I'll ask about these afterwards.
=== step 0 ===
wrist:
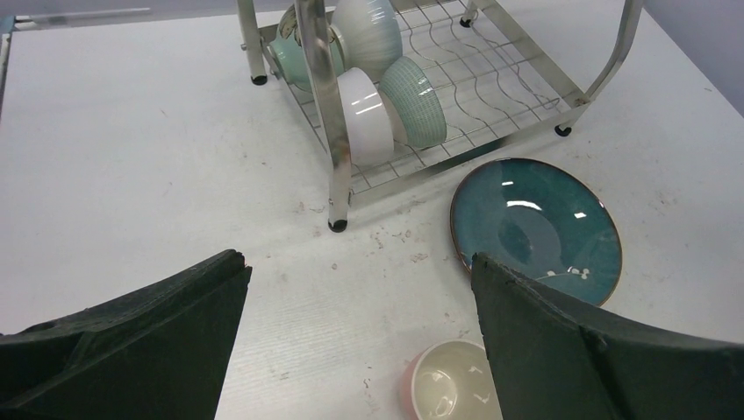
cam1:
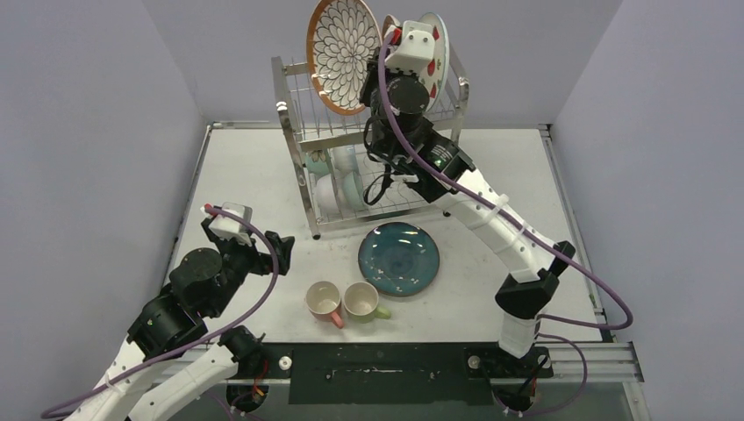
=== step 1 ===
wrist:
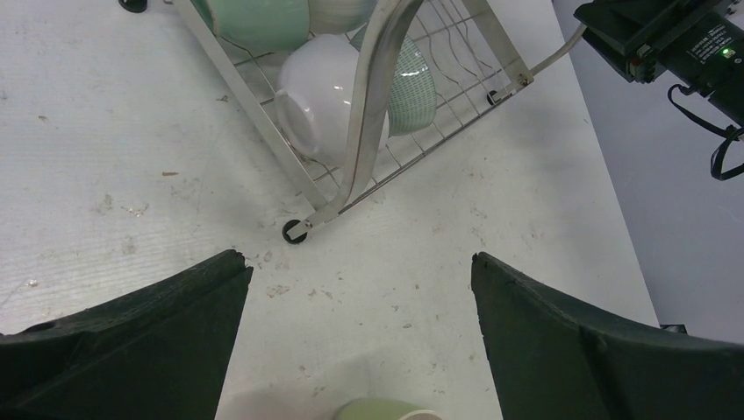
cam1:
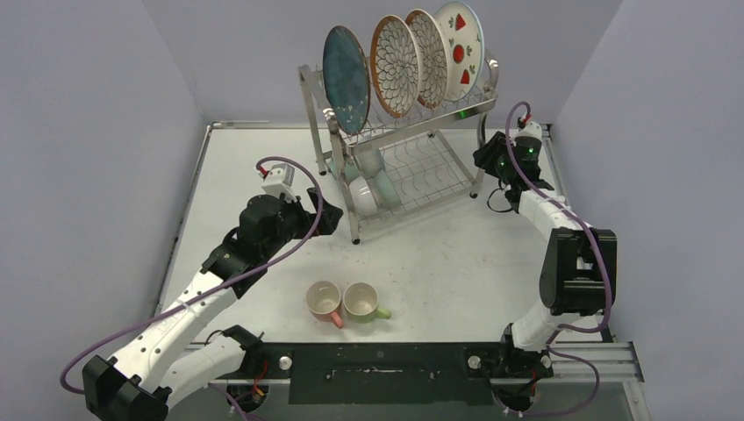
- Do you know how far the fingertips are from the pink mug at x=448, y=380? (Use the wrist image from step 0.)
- approx. 0.295 m
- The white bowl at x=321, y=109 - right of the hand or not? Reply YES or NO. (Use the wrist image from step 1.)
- NO
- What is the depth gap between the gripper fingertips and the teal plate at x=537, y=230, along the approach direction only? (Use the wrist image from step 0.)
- approx. 0.209 m
